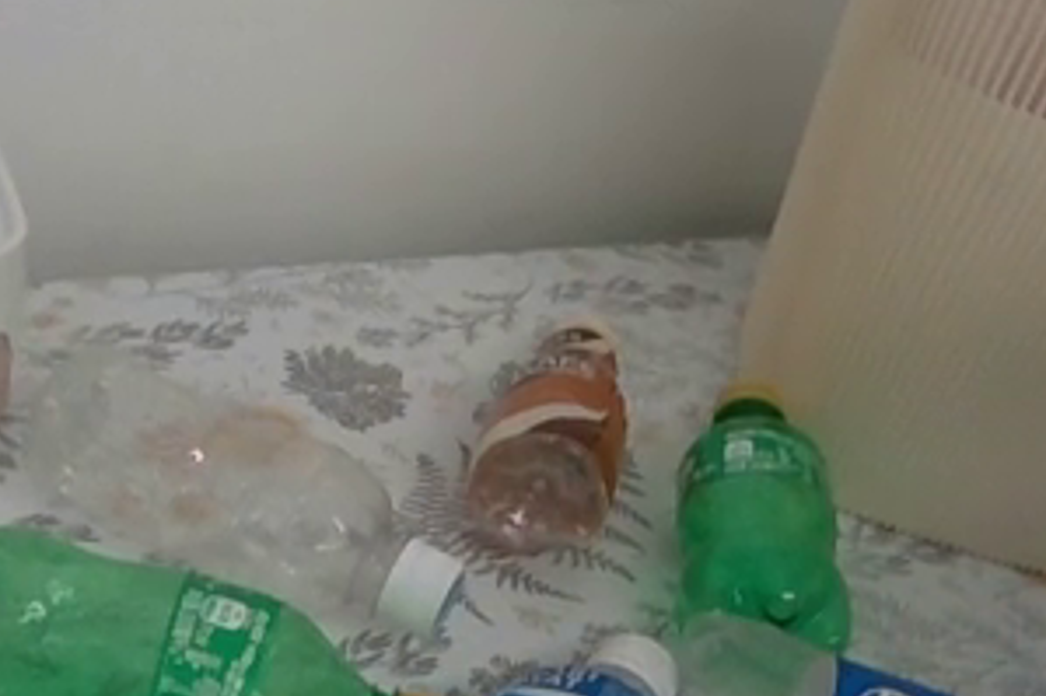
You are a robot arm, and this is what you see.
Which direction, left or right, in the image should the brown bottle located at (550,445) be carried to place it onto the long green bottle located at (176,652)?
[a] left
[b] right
a
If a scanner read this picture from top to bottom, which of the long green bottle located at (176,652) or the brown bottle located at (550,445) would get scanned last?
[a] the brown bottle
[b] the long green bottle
b
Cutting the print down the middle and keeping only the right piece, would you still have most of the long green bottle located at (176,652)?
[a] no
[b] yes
a
